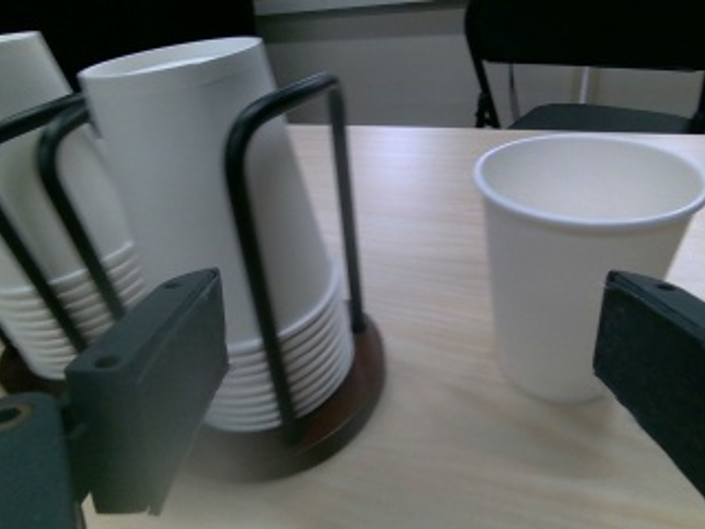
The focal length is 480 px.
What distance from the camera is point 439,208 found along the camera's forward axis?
1.146ft

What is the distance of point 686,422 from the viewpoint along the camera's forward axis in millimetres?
72

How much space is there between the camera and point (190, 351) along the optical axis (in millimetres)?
80

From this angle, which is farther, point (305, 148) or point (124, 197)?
point (305, 148)

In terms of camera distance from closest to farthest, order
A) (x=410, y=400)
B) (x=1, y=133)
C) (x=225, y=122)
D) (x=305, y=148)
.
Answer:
(x=225, y=122), (x=1, y=133), (x=410, y=400), (x=305, y=148)

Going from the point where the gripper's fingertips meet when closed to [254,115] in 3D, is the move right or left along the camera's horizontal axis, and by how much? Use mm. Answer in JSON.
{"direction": "left", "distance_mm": 38}

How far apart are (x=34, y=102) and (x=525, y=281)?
0.19m

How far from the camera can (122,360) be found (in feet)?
0.21

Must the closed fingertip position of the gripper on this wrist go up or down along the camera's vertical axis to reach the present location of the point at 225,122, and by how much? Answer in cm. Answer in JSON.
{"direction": "up", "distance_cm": 4.7}

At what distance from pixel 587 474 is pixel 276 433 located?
114mm

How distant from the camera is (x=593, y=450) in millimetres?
173

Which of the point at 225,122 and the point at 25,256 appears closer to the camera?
the point at 225,122

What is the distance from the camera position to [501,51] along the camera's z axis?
0.93 m

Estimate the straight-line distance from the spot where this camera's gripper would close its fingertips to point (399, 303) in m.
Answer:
0.15

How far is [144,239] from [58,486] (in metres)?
0.12

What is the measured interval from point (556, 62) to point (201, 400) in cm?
98.4

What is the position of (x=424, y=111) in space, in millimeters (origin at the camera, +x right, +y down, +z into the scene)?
(236, -503, 1566)

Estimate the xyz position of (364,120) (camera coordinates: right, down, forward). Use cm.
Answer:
(4.4, -50.6, 167.8)

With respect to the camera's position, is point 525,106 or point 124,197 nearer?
point 124,197

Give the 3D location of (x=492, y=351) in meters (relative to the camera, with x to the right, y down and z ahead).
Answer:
(0.066, 0.041, 0.223)

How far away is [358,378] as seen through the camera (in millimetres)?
205

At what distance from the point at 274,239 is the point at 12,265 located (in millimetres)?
120

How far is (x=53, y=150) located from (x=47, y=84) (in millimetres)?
55

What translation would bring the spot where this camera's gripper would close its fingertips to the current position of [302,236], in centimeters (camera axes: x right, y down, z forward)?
(-2.9, -1.6, 5.4)

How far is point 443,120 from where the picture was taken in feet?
5.11

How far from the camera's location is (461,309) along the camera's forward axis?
0.25 m

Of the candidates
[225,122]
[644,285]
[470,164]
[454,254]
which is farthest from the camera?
[470,164]
